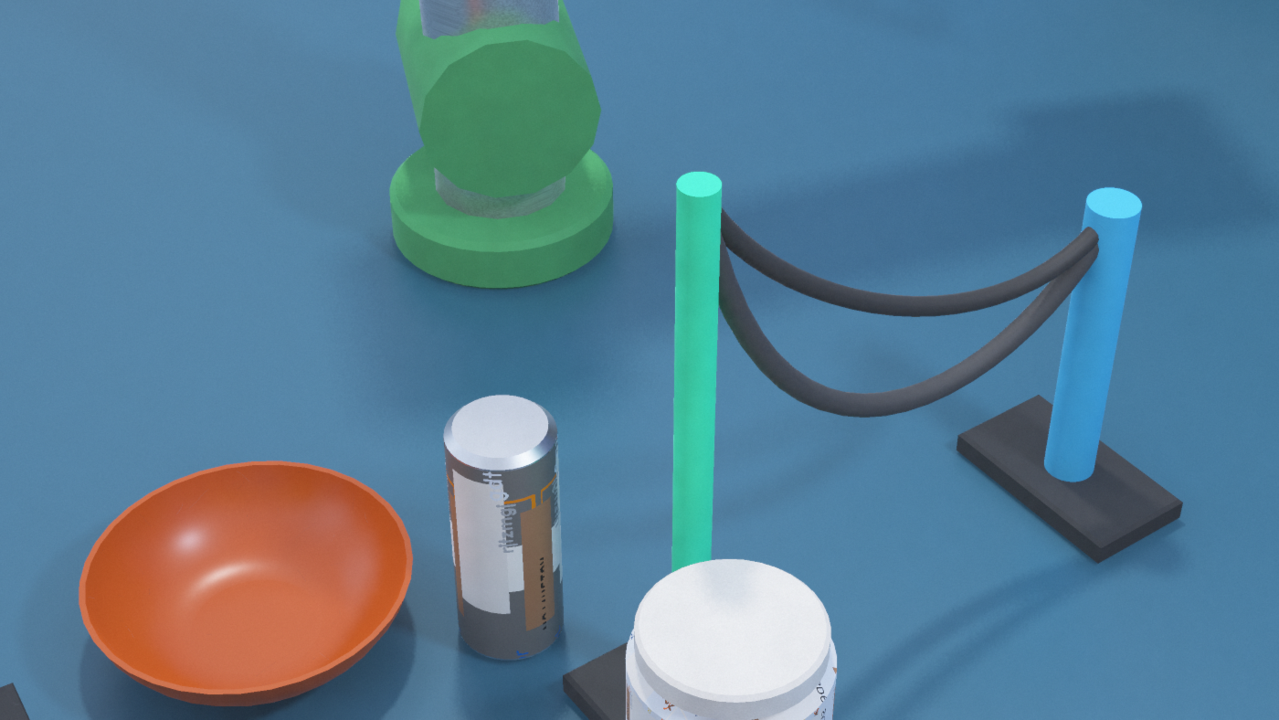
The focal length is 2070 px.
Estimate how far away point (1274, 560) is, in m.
1.08
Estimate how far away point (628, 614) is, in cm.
105.5
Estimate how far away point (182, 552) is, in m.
1.07
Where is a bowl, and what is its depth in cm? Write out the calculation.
Pixel: (246, 582)
Edges: (79, 583), (408, 583)
Size in the image = 408 − 79 = 329 px
Real size ≈ 16.0 cm
Depth = focal length × real size / size in the image = 2070 × 16.0 / 329 = 100.7 cm
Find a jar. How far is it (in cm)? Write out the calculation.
Pixel: (730, 647)
Edges: (628, 639), (831, 639)
Size in the image = 831 − 628 = 203 px
Real size ≈ 8.4 cm
Depth = focal length × real size / size in the image = 2070 × 8.4 / 203 = 85.7 cm
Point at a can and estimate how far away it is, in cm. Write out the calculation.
Pixel: (505, 525)
Edges: (451, 531), (560, 523)
Size in the image = √((560 − 451)² + (531 − 523)²) = 109 px
Real size ≈ 5.2 cm
Depth = focal length × real size / size in the image = 2070 × 5.2 / 109 = 98.8 cm
